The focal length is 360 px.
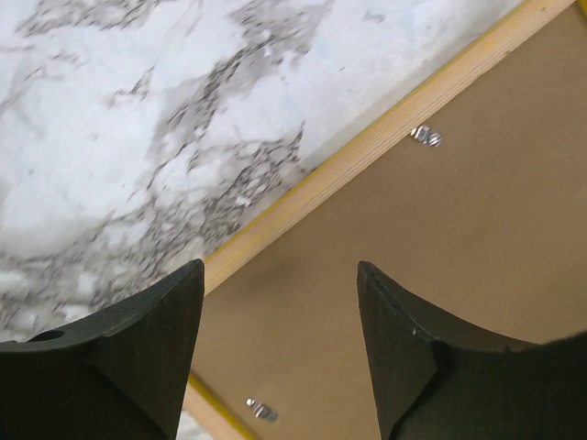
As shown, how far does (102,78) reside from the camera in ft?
0.661

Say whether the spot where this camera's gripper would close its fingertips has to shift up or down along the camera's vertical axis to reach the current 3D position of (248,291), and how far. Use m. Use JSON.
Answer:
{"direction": "down", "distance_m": 0.022}

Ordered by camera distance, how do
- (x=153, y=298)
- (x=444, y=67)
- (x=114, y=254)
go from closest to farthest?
1. (x=153, y=298)
2. (x=444, y=67)
3. (x=114, y=254)

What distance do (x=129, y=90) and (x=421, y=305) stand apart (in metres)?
0.194

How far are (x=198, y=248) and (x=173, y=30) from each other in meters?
0.126

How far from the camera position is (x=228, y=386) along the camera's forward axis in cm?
23.1

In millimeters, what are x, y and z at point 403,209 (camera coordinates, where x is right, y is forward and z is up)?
(63, 212, 9)

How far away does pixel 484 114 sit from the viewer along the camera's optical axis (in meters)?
0.203

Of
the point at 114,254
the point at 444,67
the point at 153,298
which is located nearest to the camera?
the point at 153,298

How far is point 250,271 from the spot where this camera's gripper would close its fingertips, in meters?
0.071

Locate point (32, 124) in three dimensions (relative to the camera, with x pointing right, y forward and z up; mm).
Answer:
(-152, 205, 58)

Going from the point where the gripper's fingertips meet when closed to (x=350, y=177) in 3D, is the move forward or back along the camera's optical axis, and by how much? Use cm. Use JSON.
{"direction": "forward", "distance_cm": 4.9}

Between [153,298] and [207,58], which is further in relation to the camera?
[207,58]

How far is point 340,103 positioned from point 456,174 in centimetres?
7.9

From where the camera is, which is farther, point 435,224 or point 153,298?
point 435,224

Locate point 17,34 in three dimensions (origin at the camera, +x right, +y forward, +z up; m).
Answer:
(-0.153, 0.196, 0.104)

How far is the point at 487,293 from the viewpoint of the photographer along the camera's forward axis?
0.226 m

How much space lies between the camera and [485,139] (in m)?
0.206

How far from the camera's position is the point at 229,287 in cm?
21.7

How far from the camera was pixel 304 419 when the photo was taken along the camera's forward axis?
9.40 inches

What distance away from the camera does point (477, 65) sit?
189mm

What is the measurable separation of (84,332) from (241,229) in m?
0.146

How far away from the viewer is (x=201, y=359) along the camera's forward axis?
0.743 ft

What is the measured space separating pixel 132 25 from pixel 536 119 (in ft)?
0.768

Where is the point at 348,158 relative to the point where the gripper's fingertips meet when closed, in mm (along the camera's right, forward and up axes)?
(35, 48, 55)

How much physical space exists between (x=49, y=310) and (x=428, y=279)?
0.241m

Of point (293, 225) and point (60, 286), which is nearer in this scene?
point (293, 225)
